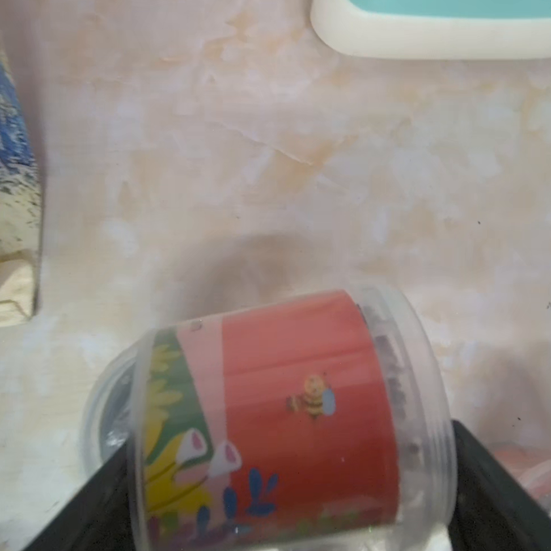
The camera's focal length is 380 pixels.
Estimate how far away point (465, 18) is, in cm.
22.6
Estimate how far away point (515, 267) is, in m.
0.24
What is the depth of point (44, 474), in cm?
19.7
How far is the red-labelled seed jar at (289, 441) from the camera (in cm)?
7.6
